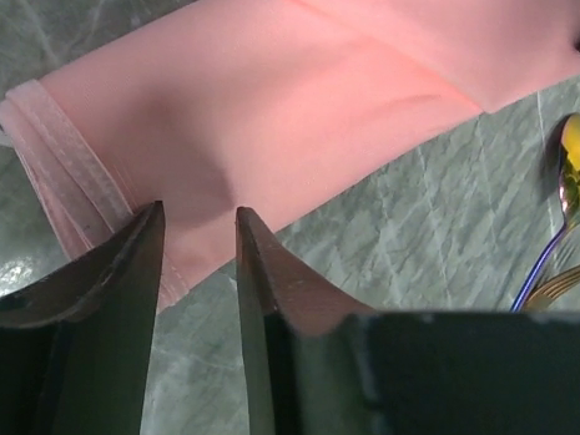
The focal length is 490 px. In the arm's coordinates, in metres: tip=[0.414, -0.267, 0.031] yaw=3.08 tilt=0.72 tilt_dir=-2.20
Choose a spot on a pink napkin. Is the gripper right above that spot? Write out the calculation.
Pink napkin: pixel (321, 64)
Spot straight below the gripper: (193, 210)
Offset right in the image ≈ 0.043 m
Offset up in the image ≈ 0.044 m
Image right, in the arm's axes = (cos(yaw), sin(yaw)) = (cos(3.08), sin(3.08)) = (-0.998, 0.062)
Image up, in the arm's axes = (-sin(yaw), cos(yaw)) = (-0.062, -0.998)
Move = offset right × image right + offset up × image up = 0.043 × (-0.998, 0.062) + 0.044 × (-0.062, -0.998) = (-0.046, -0.041) m
Target = tip + move = (0.414, -0.267) + (-0.046, -0.041) = (0.368, -0.308) m
Distance to move = √((-0.046)² + (-0.041)²) = 0.062 m
Lined up (within 0.02 m)? 0.062 ≥ 0.02, so no
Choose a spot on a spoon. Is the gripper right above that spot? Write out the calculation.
Spoon: pixel (578, 148)
Spot straight below the gripper: (193, 210)
Offset right in the image ≈ 0.205 m
Offset up in the image ≈ -0.003 m
Image right, in the arm's axes = (cos(yaw), sin(yaw)) = (cos(3.08), sin(3.08)) = (-0.998, 0.062)
Image up, in the arm's axes = (-sin(yaw), cos(yaw)) = (-0.062, -0.998)
Move = offset right × image right + offset up × image up = 0.205 × (-0.998, 0.062) + (-0.003) × (-0.062, -0.998) = (-0.204, 0.016) m
Target = tip + move = (0.414, -0.267) + (-0.204, 0.016) = (0.210, -0.251) m
Distance to move = √((-0.204)² + 0.016²) = 0.205 m
Lined up (within 0.02 m)? 0.205 ≥ 0.02, so no
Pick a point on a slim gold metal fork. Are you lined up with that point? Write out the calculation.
Slim gold metal fork: pixel (550, 291)
Spot straight below the gripper: (193, 210)
Offset right in the image ≈ 0.226 m
Offset up in the image ≈ -0.094 m
Image right, in the arm's axes = (cos(yaw), sin(yaw)) = (cos(3.08), sin(3.08)) = (-0.998, 0.062)
Image up, in the arm's axes = (-sin(yaw), cos(yaw)) = (-0.062, -0.998)
Move = offset right × image right + offset up × image up = 0.226 × (-0.998, 0.062) + (-0.094) × (-0.062, -0.998) = (-0.220, 0.108) m
Target = tip + move = (0.414, -0.267) + (-0.220, 0.108) = (0.194, -0.159) m
Distance to move = √((-0.220)² + 0.108²) = 0.245 m
Lined up (within 0.02 m)? 0.245 ≥ 0.02, so no
